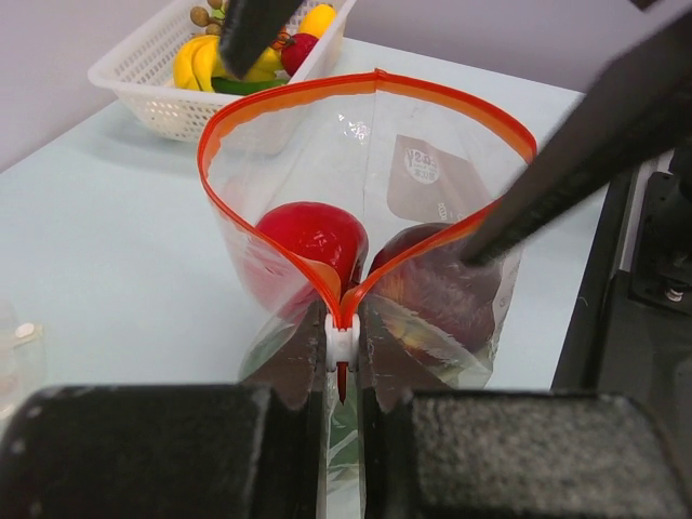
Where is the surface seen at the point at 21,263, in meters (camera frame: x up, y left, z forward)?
(0.000, 0.357, 0.454)

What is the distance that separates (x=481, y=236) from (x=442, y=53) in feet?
2.40

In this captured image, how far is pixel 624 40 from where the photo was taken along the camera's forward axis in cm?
60.4

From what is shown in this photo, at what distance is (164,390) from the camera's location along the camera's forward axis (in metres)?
0.03

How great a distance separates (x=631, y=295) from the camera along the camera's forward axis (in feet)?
1.31

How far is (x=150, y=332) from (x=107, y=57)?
367mm

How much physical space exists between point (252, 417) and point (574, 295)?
0.44 meters

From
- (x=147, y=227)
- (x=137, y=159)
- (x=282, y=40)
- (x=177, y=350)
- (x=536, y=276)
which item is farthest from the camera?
(x=282, y=40)

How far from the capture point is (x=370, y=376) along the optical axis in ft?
0.28

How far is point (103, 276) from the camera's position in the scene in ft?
1.45

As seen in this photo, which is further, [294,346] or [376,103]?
[376,103]

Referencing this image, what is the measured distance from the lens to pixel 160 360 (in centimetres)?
38.0

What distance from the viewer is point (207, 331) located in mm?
397

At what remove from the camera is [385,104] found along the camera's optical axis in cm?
25.5

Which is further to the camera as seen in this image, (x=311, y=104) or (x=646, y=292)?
(x=646, y=292)

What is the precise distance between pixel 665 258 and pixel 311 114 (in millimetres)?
384

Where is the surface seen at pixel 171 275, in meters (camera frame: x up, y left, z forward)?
(-0.013, 0.186, 0.440)

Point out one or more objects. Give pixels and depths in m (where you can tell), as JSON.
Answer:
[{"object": "white slider", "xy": [342, 341], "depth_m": 0.107}, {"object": "shiny red fruit", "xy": [315, 238]}]
